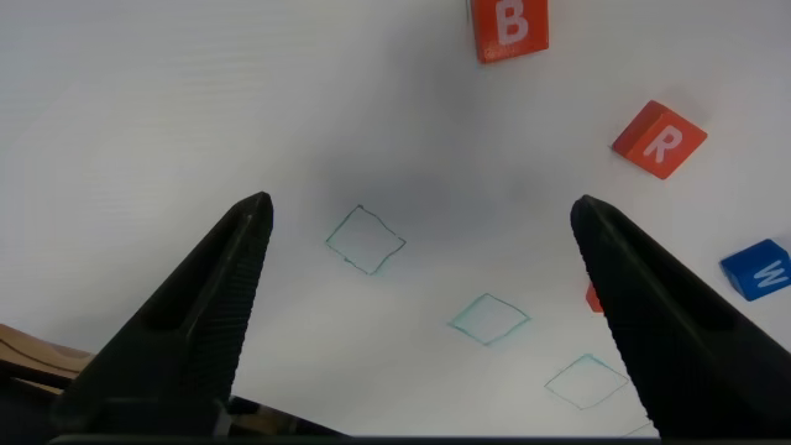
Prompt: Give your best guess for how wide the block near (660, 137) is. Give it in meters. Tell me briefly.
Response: 0.034 m, roughly.

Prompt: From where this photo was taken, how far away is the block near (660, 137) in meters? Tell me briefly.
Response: Maybe 0.199 m.

